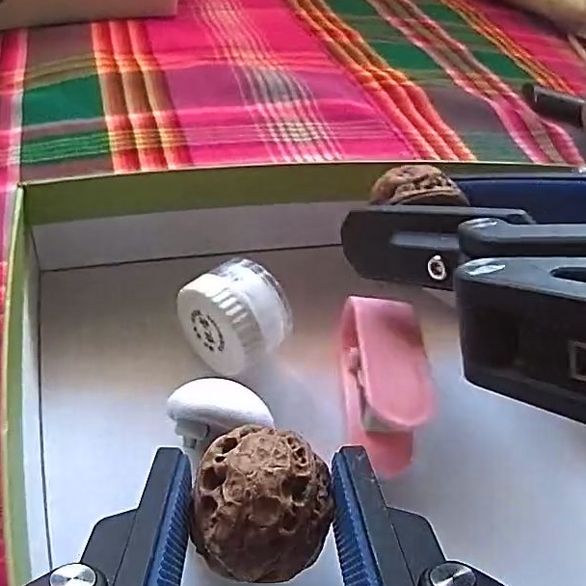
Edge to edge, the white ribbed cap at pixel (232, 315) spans 29 mm.
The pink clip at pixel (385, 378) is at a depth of 139 mm.
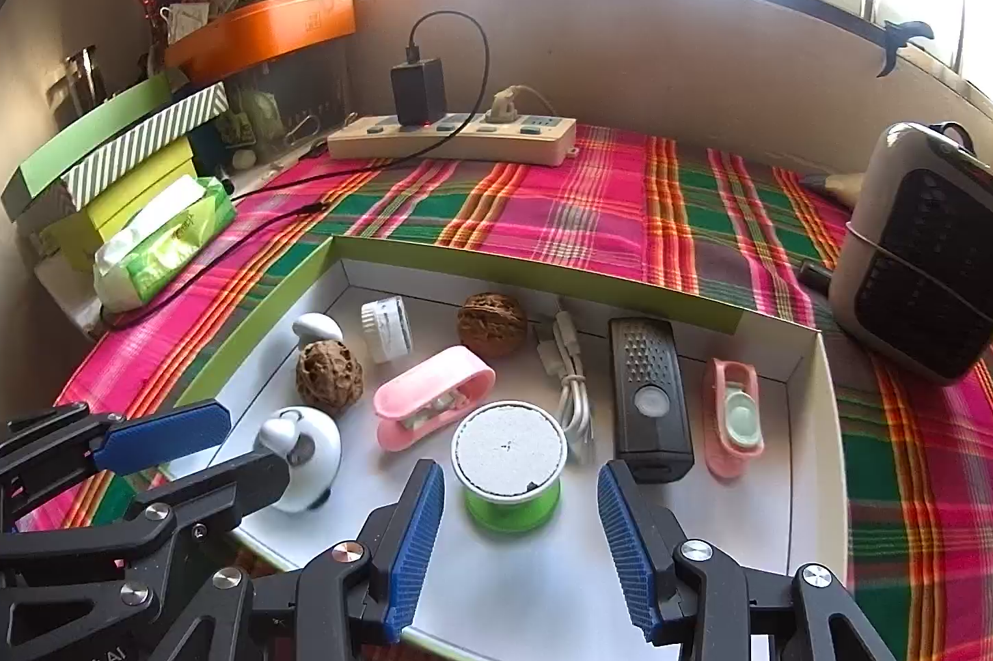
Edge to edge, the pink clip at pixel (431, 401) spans 25 mm.
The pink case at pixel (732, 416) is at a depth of 135 mm.
